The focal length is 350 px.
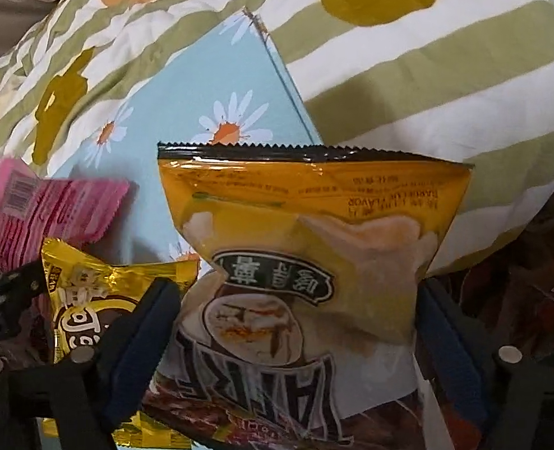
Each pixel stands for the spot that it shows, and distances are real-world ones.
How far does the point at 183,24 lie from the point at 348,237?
0.533 meters

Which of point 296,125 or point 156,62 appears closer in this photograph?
point 296,125

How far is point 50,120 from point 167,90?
56.8 centimetres

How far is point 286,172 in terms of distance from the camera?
8.6cm

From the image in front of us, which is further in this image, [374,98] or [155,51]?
[155,51]

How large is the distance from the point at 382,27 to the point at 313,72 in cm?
10.0

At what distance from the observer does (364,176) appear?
8.5 centimetres

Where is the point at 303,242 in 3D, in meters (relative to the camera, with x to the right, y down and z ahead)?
(0.007, 0.005, 0.093)

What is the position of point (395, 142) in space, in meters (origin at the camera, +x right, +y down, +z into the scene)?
(0.124, -0.086, 0.338)

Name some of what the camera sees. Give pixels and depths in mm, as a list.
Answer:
- orange chip bag (309,275): 96 mm
- mat (203,90): 198 mm

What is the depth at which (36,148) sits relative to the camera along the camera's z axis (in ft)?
2.106

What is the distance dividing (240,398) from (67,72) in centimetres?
78.3

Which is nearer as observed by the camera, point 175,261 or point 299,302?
point 299,302

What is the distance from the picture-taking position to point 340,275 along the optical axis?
0.309ft

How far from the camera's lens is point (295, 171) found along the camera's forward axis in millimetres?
86

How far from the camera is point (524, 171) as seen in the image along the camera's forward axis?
0.314 m

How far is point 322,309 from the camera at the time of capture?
9.8 cm

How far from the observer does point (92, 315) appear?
142mm
